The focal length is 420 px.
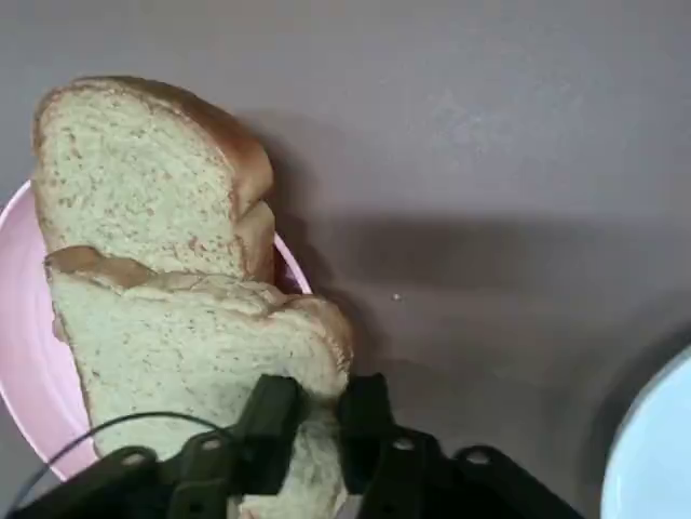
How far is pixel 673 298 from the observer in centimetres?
16.3

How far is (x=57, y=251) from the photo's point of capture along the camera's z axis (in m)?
0.175

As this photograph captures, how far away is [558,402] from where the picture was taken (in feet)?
0.596

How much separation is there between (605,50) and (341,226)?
122mm

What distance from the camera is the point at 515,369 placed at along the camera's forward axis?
184mm

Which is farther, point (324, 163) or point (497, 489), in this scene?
point (324, 163)

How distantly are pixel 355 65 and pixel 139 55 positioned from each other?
0.358 feet

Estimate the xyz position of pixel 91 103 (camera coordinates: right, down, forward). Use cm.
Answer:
(-9.3, -5.8, 14.9)

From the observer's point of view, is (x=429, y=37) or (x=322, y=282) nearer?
(x=429, y=37)

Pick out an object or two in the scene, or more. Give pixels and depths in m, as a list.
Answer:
- pinched slice [194, 357]: 0.157 m

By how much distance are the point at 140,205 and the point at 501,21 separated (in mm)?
156

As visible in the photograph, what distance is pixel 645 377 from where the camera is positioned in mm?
171

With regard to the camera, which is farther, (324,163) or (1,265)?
(1,265)

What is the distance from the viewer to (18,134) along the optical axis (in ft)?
0.753

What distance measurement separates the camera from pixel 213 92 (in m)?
0.196

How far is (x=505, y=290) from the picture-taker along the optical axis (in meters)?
0.179

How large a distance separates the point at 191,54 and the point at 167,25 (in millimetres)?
18

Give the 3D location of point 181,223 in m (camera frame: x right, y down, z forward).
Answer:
(-0.063, -0.015, 0.156)
